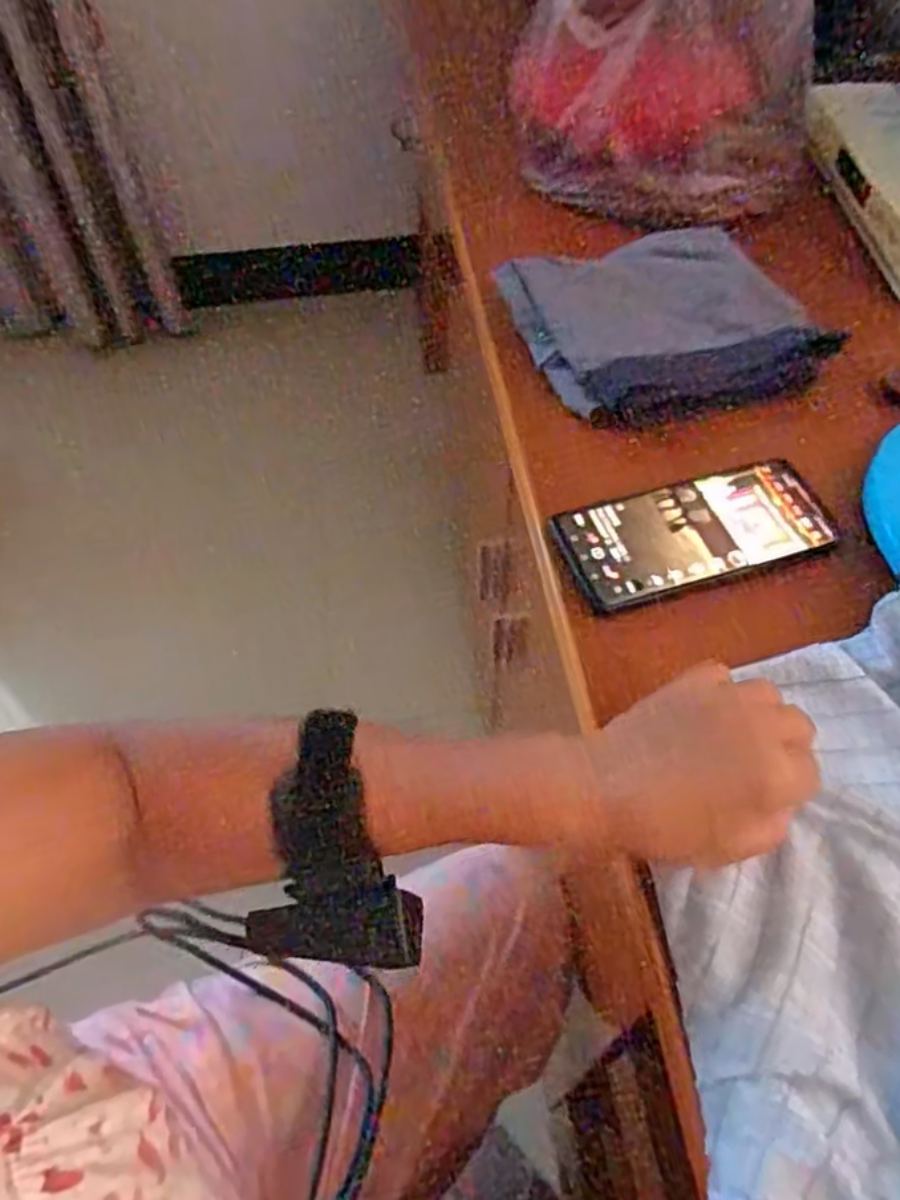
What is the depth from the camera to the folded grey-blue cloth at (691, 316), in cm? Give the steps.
Opposite edges: (550, 388), (842, 333)
Actual span parallel to the image plane ≈ 21.1 cm
Span in pixels = √((842 − 550)² + (388 − 333)²) = 297 px
Focal length ≈ 830 px
Depth = focal length × actual span ÷ span in pixels = 830 × 21.1 ÷ 297 = 59.0 cm
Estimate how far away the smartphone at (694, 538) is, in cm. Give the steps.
Opposite edges: (568, 569), (818, 499)
Actual span parallel to the image plane ≈ 15.4 cm
Span in pixels = √((818 − 568)² + (569 − 499)²) = 260 px
Depth = focal length × actual span ÷ span in pixels = 830 × 15.4 ÷ 260 = 49.2 cm
